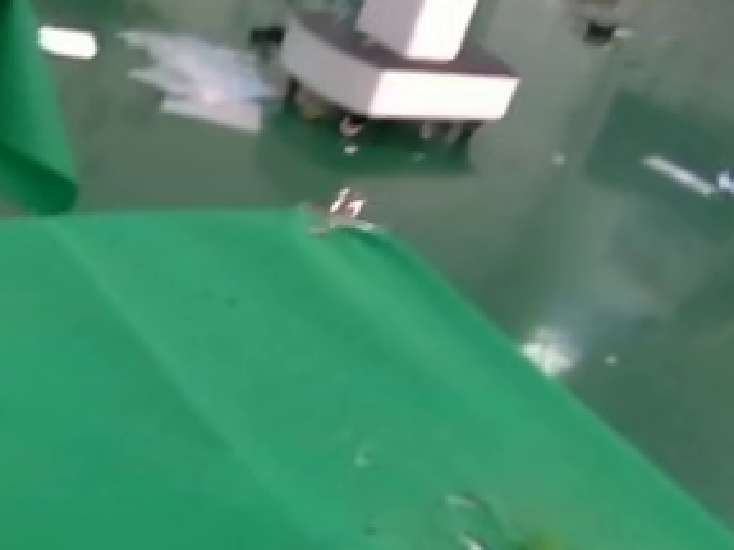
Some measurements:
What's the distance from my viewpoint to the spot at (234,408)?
That's 605 mm.
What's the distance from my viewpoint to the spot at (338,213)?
That's 880 mm.
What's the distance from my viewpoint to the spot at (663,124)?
That's 4225 mm.
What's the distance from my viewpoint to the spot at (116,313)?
That's 648 mm.
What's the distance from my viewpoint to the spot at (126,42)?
That's 3315 mm.
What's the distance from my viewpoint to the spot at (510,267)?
That's 2731 mm.
